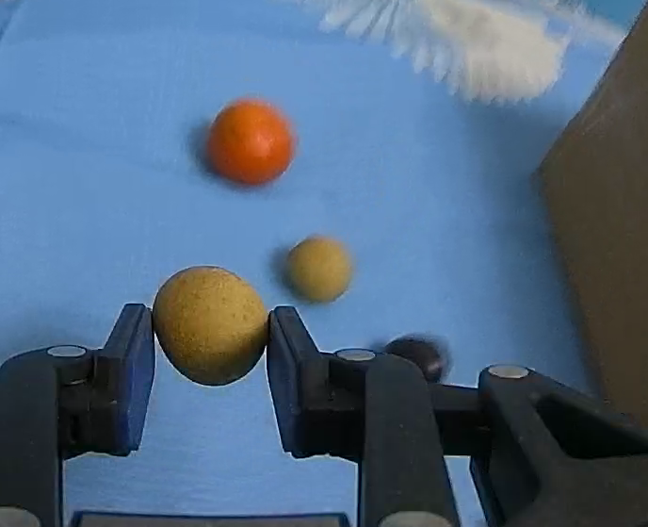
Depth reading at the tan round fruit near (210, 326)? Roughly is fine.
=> I'd estimate 139 millimetres.
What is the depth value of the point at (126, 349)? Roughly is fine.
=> Somewhere near 112 millimetres.
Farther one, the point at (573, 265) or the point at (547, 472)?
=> Farther: the point at (573, 265)
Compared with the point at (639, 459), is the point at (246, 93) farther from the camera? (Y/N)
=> Y
